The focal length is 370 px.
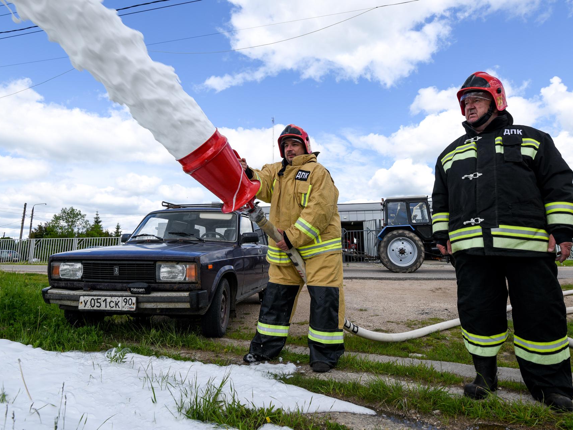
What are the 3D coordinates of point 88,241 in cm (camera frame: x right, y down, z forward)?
(-1045, 141, 1942)

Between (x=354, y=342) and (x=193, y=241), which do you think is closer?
(x=354, y=342)

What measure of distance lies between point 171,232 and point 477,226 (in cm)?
360

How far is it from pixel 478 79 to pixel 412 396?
84.3 inches

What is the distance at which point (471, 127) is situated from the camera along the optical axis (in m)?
2.64

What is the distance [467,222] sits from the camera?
248cm

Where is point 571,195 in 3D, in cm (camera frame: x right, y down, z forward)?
(175, -12, 230)

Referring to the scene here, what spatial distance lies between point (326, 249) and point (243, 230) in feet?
7.33

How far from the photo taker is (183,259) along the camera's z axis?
11.5 ft

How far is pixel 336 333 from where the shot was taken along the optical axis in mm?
2925

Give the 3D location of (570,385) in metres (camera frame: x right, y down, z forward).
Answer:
(1.68, 1.01, 2.21)

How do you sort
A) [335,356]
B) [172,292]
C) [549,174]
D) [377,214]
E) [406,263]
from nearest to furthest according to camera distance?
[549,174] < [335,356] < [172,292] < [406,263] < [377,214]

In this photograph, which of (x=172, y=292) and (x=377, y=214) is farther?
(x=377, y=214)

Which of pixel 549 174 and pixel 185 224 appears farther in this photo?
pixel 185 224

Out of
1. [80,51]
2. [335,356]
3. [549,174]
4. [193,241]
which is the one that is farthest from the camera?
[193,241]

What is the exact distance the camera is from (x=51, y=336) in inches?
127

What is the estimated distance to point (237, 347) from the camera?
11.1ft

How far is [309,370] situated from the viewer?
2813mm

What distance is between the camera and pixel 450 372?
271 centimetres

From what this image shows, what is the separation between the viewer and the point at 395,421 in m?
1.99

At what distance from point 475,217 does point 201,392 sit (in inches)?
79.9

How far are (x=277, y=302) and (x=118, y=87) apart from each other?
2.22m

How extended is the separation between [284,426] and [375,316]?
3.38 meters
